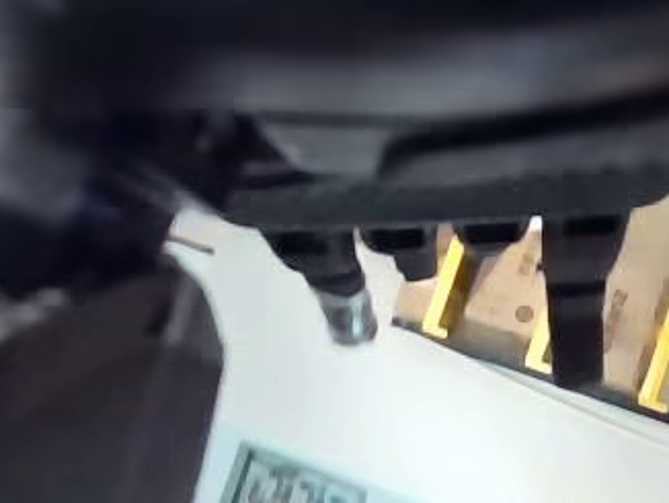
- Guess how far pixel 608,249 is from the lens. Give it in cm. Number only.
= 9.9
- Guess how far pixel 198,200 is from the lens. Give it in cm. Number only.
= 6.7
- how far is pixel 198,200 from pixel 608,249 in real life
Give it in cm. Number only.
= 6.6
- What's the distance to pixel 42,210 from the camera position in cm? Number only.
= 5.7
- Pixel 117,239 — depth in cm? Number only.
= 6.1
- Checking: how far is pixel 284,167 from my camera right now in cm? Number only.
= 6.3
